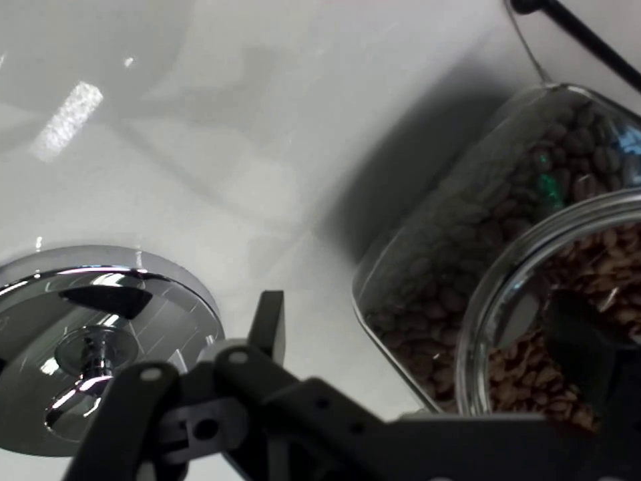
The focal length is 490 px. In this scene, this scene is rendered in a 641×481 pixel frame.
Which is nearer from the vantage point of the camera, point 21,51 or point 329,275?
point 21,51

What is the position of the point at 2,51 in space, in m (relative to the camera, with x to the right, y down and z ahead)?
(-0.110, -0.065, 0.171)

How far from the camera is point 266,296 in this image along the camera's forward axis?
0.148 m

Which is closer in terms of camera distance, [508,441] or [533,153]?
[508,441]

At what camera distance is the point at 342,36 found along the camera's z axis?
0.209 metres

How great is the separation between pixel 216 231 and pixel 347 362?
5.77 inches

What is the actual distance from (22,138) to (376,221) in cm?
17.0

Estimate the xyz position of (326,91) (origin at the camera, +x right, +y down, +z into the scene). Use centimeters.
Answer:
(0.3, -6.7, 22.0)

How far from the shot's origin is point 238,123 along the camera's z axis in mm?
214

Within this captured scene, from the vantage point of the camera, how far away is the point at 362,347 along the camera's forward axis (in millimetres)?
331

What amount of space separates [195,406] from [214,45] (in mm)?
141

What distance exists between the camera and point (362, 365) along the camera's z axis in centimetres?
34.3

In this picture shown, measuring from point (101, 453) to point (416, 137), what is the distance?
0.207 meters

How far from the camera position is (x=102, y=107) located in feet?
0.629

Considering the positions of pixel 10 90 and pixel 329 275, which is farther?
pixel 329 275

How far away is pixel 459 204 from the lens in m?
0.190

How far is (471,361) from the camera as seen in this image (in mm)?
160

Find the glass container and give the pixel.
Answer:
(431,288)
